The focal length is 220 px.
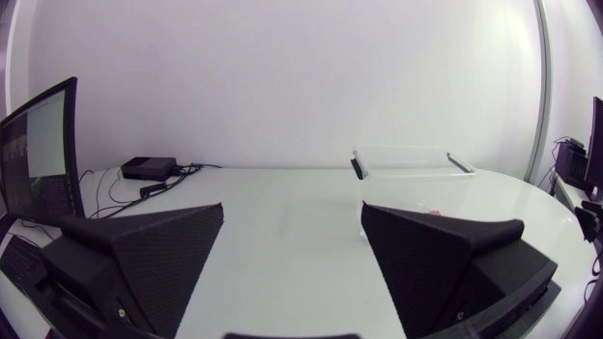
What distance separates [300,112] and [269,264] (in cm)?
53.0

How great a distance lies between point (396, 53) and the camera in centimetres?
65.9

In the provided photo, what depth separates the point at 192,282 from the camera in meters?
0.072

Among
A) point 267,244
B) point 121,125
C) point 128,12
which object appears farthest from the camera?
point 121,125

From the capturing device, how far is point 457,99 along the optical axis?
2.354 feet

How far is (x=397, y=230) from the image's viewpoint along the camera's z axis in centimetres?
7.5

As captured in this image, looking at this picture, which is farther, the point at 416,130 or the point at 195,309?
the point at 416,130

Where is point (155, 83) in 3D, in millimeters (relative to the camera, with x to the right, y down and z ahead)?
(-598, -342, 699)

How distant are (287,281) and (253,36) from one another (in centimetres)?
73.4

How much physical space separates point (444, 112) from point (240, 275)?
90.4 cm

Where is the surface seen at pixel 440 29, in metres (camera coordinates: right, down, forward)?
(0.557, -0.532, 0.600)

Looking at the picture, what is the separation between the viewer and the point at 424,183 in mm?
376

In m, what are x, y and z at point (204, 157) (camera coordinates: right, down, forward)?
(-0.397, -0.043, 0.835)

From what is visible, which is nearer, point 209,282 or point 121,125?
point 209,282

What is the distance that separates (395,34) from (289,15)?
387 millimetres

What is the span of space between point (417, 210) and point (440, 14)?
0.770 metres

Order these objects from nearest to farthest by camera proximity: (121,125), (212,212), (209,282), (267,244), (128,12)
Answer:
(212,212) < (209,282) < (267,244) < (128,12) < (121,125)

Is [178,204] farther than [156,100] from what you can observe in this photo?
No

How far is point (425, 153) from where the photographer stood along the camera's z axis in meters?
0.529

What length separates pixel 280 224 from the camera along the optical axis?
0.530m

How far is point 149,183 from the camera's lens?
0.686m

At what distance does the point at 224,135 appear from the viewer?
0.798 meters
